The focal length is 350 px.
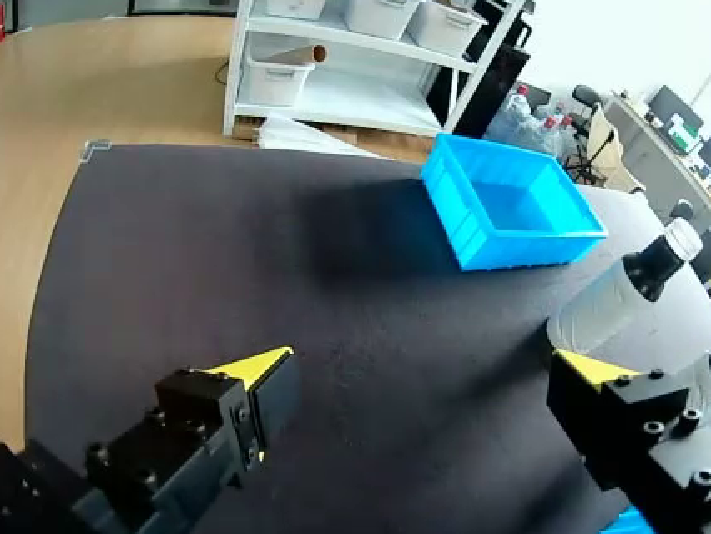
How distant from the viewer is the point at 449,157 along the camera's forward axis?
0.385m

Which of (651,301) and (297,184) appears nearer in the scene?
(651,301)

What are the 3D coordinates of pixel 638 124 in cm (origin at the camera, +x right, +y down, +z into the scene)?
(194.4, -96.6, 170.7)

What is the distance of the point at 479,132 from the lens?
1846 mm

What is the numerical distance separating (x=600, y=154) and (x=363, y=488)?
2.017 metres

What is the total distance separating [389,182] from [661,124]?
2.610 meters

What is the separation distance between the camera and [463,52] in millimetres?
1311

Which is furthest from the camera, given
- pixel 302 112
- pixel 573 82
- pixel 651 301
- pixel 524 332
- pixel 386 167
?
pixel 573 82

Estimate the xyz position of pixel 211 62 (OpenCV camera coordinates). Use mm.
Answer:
(-1000, -1255, 1859)

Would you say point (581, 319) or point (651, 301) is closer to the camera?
point (651, 301)

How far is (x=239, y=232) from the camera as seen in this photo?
1.099 ft

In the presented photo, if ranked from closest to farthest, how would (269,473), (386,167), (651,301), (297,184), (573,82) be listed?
(269,473), (651,301), (297,184), (386,167), (573,82)

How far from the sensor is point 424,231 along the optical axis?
40.6 centimetres

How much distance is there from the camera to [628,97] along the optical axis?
70.38 inches

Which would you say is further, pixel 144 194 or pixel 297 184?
pixel 297 184

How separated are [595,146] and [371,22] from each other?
1411 millimetres

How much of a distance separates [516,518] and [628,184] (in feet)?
6.208

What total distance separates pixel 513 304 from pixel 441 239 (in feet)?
0.376

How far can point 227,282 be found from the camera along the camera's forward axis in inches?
11.86

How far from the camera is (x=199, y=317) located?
10.82 inches

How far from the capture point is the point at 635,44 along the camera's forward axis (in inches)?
60.01

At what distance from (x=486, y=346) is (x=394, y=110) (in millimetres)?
1620

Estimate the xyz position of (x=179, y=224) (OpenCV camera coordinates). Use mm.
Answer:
(-177, -37, 318)
